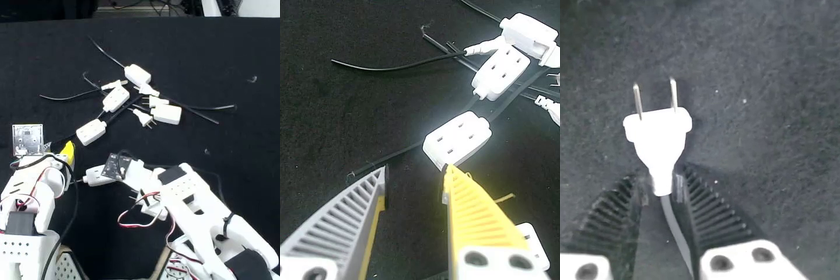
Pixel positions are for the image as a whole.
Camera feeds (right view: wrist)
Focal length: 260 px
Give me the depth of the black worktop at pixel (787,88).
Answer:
approximately 10.7 cm
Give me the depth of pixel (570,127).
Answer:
approximately 10.6 cm
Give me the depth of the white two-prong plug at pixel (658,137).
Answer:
approximately 10.4 cm
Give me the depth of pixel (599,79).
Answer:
approximately 9.9 cm
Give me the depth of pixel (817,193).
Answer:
approximately 13.0 cm
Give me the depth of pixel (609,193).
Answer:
approximately 9.8 cm
